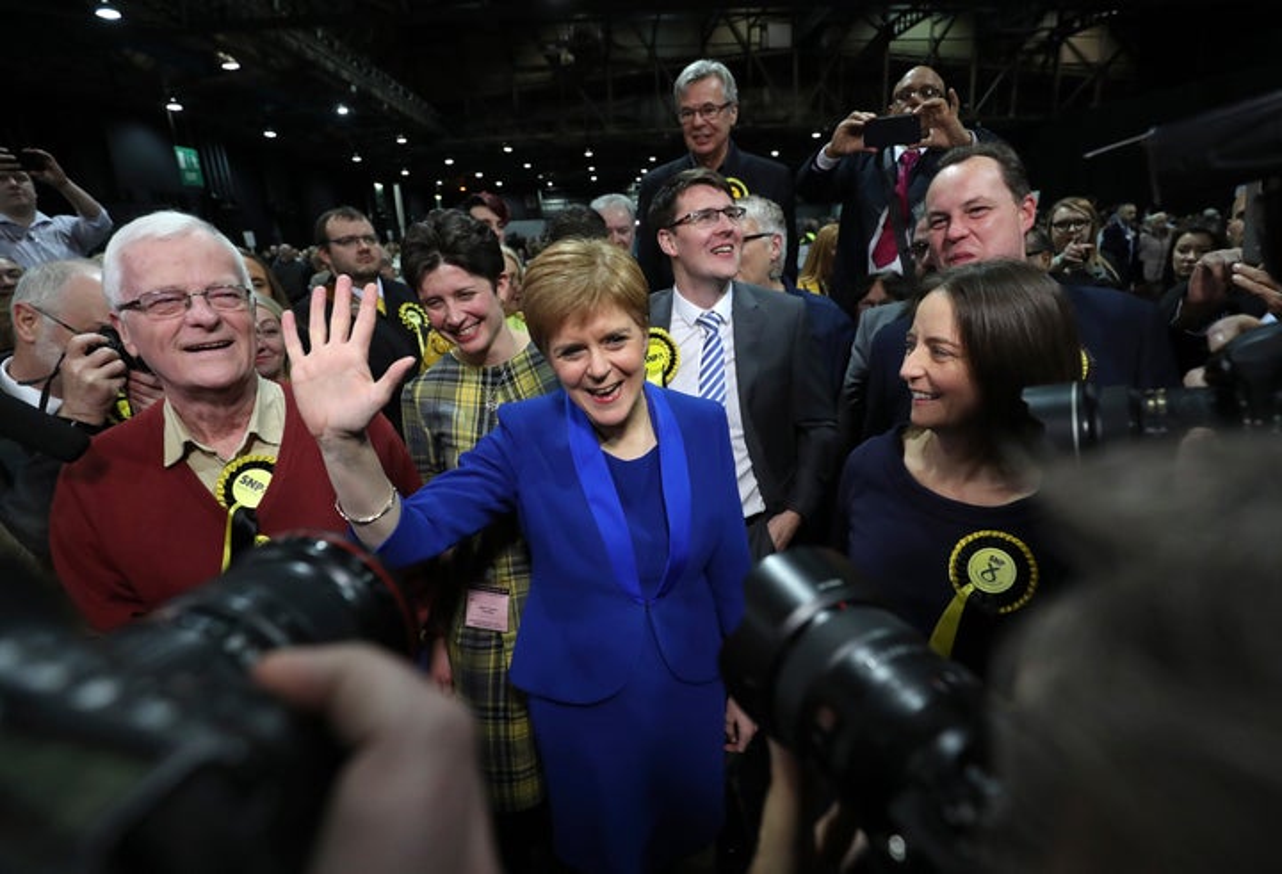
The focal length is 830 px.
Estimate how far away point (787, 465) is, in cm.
177.8
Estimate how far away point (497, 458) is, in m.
1.190
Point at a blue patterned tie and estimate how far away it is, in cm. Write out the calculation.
Position in the image: (711, 358)
Endpoints: (709, 312), (718, 403)
Span in pixels = sqrt((718 - 709)^2 + (403 - 312)^2) = 91 px
True span ≈ 19.5 cm
Distance = focal length * true span / span in pixels = 830 * 19.5 / 91 = 177.9 cm
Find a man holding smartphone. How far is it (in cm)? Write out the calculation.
Position in the image: (884, 175)
Endpoints: (832, 296), (933, 70)
Span in pixels = sqrt((933 - 832)^2 + (296 - 70)^2) = 248 px
True span ≈ 62.2 cm
Distance = focal length * true span / span in pixels = 830 * 62.2 / 248 = 208.2 cm
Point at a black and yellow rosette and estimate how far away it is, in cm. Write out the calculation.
Position in the image: (985, 581)
Endpoints: (932, 648), (1021, 540)
Span in pixels = sqrt((1021 - 932)^2 + (648 - 540)^2) = 140 px
True span ≈ 18.7 cm
Distance = focal length * true span / span in pixels = 830 * 18.7 / 140 = 110.9 cm
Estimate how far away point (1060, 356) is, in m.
1.110
